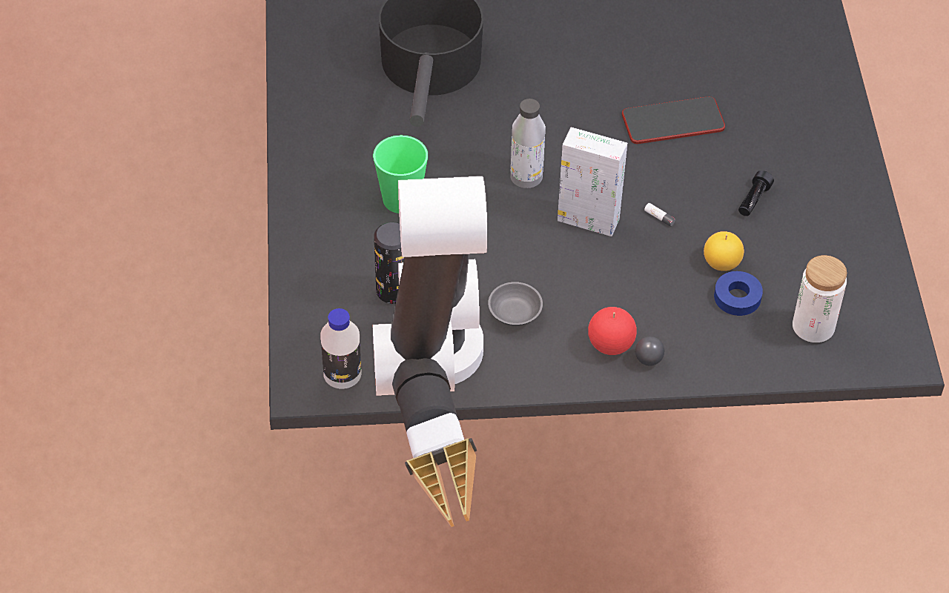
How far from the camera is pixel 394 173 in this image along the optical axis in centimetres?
304.6

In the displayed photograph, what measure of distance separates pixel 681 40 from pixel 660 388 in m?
0.725

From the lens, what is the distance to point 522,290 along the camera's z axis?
302.0 cm

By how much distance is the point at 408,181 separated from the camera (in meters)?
2.587

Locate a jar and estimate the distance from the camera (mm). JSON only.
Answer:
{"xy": [820, 299], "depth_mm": 2898}

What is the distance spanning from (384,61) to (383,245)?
0.494 m

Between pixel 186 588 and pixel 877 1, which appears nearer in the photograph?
pixel 186 588

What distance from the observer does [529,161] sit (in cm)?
311.9

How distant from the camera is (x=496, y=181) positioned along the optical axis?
317.6 centimetres

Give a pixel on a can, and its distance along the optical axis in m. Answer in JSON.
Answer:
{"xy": [388, 261], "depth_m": 2.937}

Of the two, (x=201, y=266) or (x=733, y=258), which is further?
(x=201, y=266)

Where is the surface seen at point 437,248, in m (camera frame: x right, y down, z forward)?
(-0.048, -0.061, 2.577)

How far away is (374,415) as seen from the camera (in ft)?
9.508

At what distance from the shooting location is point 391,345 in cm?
276.0

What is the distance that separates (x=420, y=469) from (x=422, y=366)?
6.42 inches

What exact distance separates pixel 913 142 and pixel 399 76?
152.6cm

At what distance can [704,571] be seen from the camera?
3.689m

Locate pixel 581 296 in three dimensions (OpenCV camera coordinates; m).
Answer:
(0.161, -0.001, 3.033)

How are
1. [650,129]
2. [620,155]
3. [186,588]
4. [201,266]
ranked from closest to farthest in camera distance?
[620,155] → [650,129] → [186,588] → [201,266]
